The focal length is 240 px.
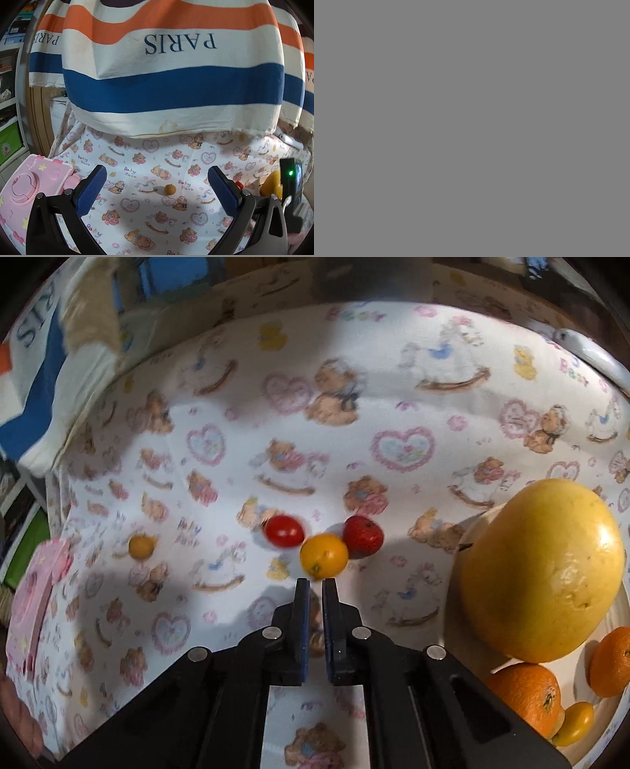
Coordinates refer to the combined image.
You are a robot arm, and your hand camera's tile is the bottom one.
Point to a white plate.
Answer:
[619, 603]

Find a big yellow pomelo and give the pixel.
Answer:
(544, 572)

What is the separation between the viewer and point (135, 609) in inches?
5.68

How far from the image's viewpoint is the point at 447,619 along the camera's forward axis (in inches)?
3.68

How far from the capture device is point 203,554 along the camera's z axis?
175 millimetres

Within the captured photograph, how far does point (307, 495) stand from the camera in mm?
169

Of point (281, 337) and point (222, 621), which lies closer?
point (281, 337)

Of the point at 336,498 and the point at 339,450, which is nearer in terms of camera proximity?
the point at 339,450

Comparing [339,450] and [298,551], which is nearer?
[339,450]

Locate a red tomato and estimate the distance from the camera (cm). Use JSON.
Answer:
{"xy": [285, 531], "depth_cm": 15.8}

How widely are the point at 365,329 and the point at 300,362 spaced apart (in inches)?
1.45

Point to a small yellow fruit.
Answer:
[573, 722]

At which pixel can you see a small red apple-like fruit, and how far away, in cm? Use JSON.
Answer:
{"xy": [363, 536], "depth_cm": 14.1}

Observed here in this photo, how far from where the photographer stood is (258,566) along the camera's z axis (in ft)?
0.53

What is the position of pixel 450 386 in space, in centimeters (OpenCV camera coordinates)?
(6.7, -6.7, 9.2)

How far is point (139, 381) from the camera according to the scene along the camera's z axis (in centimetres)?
12.2

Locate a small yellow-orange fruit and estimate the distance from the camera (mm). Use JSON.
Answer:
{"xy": [324, 556], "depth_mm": 129}

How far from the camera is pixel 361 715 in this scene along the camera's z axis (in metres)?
0.09

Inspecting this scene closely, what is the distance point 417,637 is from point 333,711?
0.06 m

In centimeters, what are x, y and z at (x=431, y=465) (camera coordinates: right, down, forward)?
(7.0, -3.4, 13.1)

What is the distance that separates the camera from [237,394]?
0.12 metres

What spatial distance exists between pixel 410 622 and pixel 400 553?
0.157ft

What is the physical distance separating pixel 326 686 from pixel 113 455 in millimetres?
265
